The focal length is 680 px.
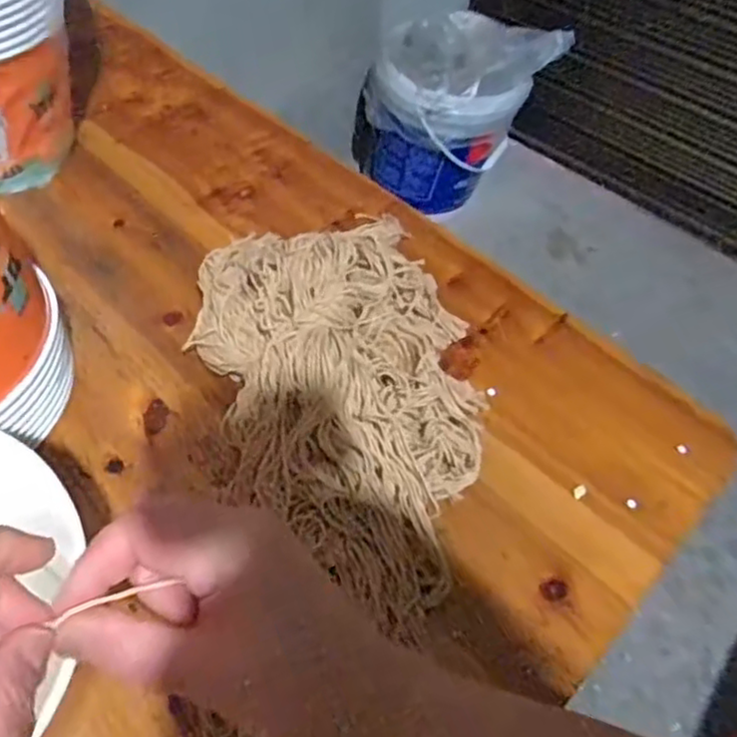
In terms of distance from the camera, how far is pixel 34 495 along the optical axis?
0.914 ft

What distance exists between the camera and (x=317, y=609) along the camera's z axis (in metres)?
0.378

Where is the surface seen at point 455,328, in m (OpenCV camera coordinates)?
(0.063, -0.032, 0.520)

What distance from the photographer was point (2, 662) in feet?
0.715

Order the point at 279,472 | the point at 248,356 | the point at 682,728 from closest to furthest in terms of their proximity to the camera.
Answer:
the point at 279,472 < the point at 248,356 < the point at 682,728

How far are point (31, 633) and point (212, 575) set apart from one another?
2.53 inches

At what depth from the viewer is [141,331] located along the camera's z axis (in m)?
0.493

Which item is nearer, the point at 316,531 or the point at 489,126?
the point at 316,531

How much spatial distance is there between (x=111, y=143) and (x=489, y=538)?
478 mm

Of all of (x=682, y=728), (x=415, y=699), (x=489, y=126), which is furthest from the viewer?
(x=489, y=126)

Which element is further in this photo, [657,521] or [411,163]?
[411,163]

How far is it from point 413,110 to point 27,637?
1257mm

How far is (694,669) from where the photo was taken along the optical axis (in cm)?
112.3

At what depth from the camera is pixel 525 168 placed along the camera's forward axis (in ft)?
5.358

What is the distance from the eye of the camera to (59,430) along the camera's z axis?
0.436m

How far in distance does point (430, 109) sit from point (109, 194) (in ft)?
2.874

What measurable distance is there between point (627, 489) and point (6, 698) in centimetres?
38.0

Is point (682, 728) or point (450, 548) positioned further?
point (682, 728)

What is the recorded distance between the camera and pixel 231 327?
0.458 meters

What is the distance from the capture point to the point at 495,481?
460 mm

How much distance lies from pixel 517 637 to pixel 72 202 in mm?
473

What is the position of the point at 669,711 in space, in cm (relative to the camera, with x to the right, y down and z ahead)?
(41.2, 47.2, 109.4)

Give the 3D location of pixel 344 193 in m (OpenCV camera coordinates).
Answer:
(-0.022, -0.159, 0.605)
